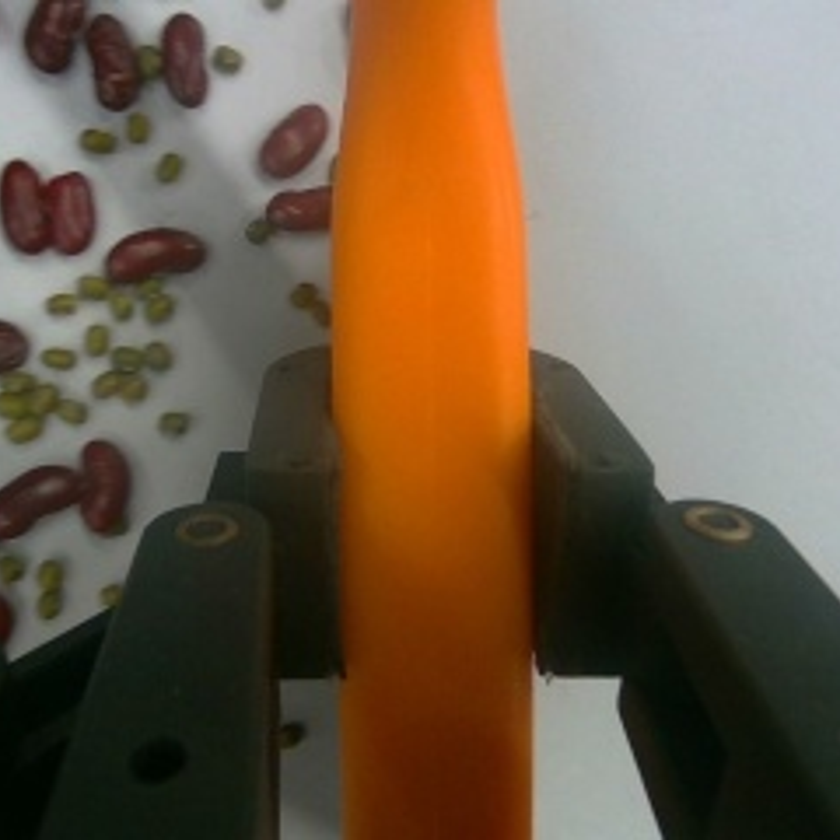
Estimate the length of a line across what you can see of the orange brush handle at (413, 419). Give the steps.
Physical span: about 1.7 cm
Opposite edges: (337, 421), (526, 418)
Span in pixels = sqrt((526 - 337)^2 + (421 - 418)^2) = 189 px
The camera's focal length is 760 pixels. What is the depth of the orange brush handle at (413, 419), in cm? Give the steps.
Distance = focal length * physical span / span in pixels = 760 * 1.7 / 189 = 6.8 cm
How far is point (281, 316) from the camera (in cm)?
13.9
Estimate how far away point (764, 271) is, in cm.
17.5
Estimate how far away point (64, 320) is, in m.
0.127
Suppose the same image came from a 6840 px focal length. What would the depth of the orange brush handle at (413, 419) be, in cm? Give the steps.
Distance = focal length * physical span / span in pixels = 6840 * 1.7 / 189 = 61.5 cm
